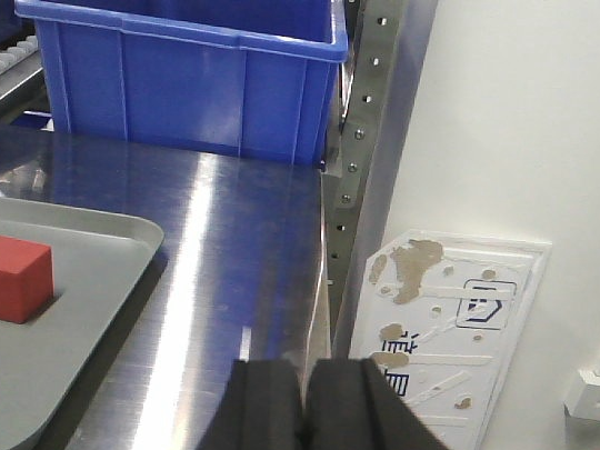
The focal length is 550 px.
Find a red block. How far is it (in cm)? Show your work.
Pixel: (6, 275)
Edge pixels: (6, 237), (6, 320)
Apparent span = 320 - 237 = 83 px
Physical span ≈ 4.9 cm
Depth = focal length · physical span / apparent span = 550 · 4.9 / 83 = 32.5 cm
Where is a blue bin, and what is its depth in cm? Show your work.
Pixel: (222, 77)
Edge pixels: (47, 82), (333, 82)
Apparent span = 333 - 47 = 286 px
Physical span ≈ 31.4 cm
Depth = focal length · physical span / apparent span = 550 · 31.4 / 286 = 60.4 cm
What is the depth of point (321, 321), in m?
0.369
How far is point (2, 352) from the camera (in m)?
0.296
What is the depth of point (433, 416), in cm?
104.0
